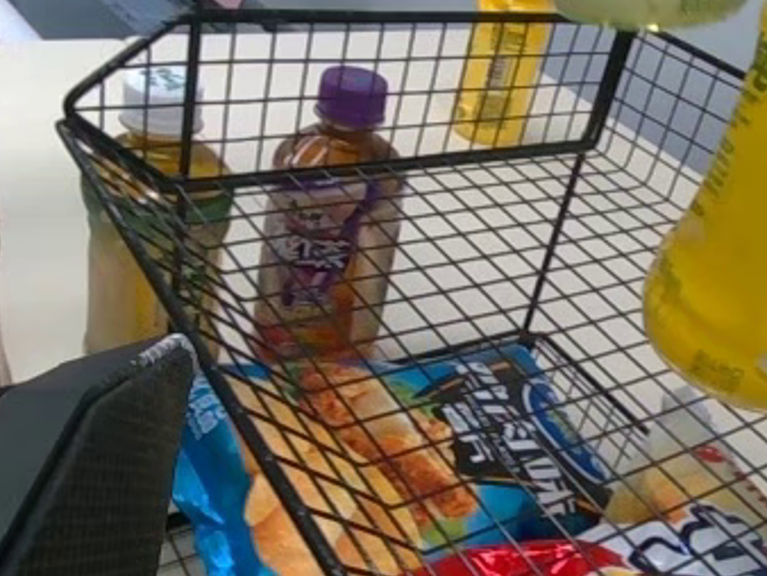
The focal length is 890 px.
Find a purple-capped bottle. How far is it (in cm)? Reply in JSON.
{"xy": [327, 252], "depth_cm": 36.2}
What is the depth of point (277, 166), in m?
0.358
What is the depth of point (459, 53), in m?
0.789
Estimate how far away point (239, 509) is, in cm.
26.4
